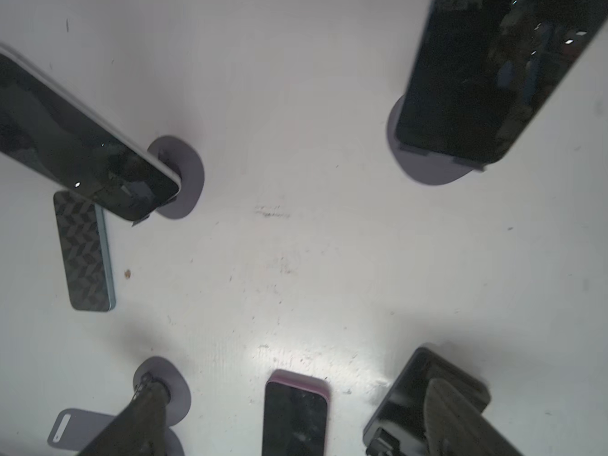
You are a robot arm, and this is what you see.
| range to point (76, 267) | 0.372 meters. |
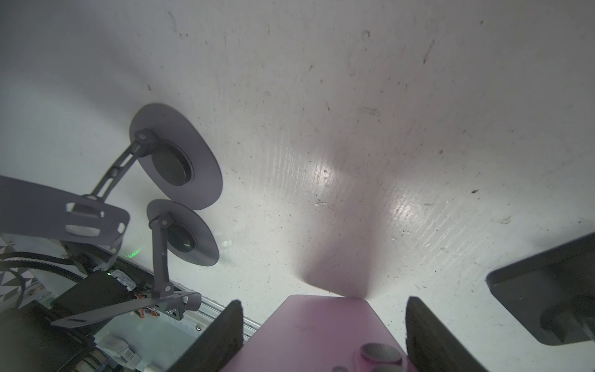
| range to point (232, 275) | 0.234 meters. |
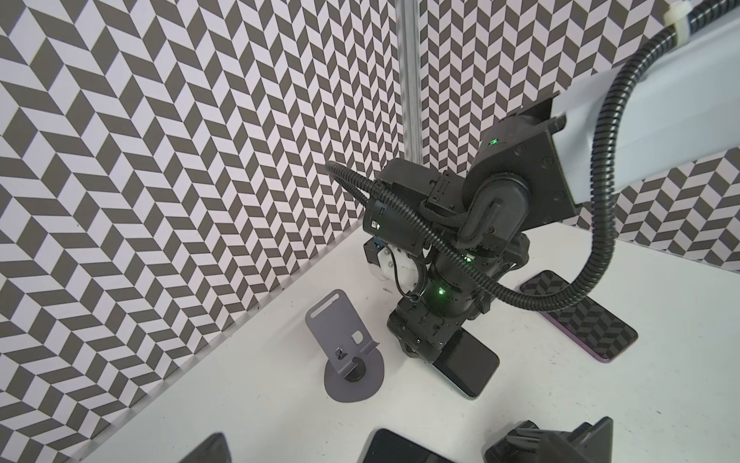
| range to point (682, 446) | 0.288 meters. |
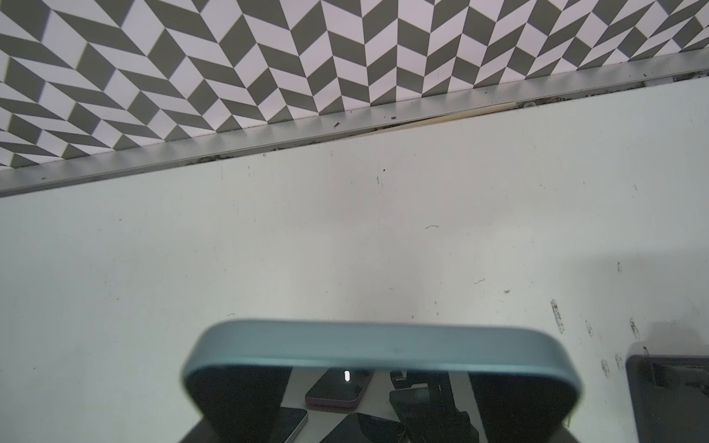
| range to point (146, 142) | 0.293 meters. |
